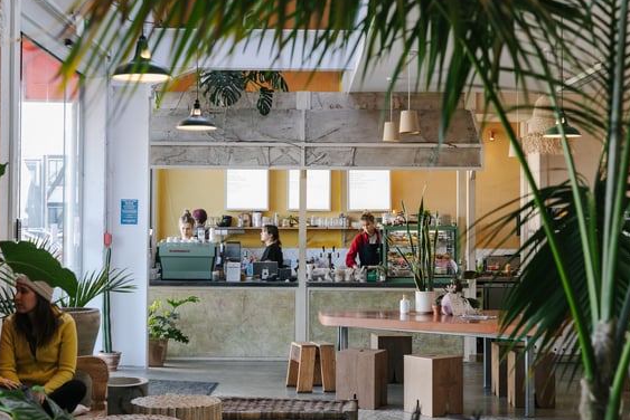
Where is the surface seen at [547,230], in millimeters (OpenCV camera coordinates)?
(526, 47, 2199)

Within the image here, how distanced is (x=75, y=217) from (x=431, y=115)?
428 centimetres

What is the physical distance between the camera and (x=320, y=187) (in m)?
15.1

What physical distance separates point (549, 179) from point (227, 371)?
195 inches

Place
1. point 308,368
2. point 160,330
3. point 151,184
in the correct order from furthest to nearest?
point 151,184, point 160,330, point 308,368

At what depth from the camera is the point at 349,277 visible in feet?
38.1

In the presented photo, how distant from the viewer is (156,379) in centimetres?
996

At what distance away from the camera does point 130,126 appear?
10641 mm

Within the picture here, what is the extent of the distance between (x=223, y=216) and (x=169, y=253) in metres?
3.35

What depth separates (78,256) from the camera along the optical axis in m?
10.1

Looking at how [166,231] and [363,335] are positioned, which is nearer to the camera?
[363,335]

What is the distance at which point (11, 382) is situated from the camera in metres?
4.83

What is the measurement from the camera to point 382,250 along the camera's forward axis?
1249 cm

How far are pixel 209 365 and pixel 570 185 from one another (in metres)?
8.57

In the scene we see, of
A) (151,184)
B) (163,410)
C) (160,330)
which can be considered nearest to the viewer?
(163,410)

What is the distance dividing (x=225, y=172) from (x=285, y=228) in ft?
4.23

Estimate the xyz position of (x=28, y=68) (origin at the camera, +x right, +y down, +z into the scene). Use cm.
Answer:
(-236, -116, 796)

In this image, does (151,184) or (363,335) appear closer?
(363,335)

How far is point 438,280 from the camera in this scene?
11.6 meters

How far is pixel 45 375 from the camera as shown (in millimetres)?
5603

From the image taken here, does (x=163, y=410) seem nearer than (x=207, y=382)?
Yes

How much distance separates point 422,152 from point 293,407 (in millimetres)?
5911

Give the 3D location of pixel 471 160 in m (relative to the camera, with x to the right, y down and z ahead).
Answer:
(1.83, -0.58, 11.36)
